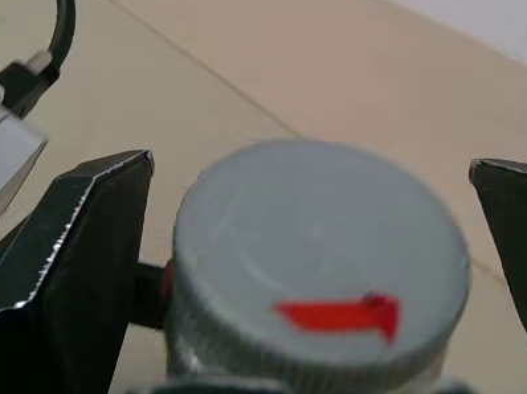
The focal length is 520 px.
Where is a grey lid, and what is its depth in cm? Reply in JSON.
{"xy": [315, 273], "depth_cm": 6.6}
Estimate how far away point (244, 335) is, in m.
0.060
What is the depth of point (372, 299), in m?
0.064
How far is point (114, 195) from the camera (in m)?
0.076
